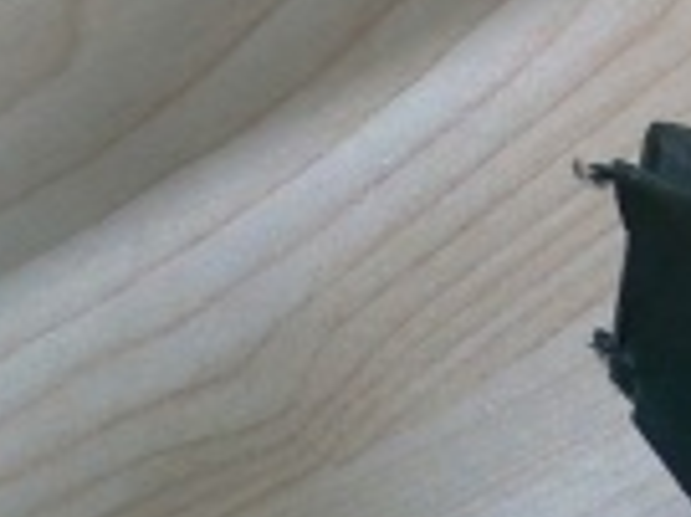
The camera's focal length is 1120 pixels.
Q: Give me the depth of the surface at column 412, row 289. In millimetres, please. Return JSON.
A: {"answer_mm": 166}
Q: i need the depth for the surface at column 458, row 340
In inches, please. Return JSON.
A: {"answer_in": 6.5}
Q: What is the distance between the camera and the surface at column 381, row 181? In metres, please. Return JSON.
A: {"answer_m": 0.169}
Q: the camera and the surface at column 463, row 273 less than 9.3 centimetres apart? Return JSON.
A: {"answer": false}
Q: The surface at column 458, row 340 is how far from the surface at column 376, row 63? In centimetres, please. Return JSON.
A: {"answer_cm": 4.4}
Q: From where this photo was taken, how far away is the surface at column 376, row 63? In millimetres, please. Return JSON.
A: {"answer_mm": 174}
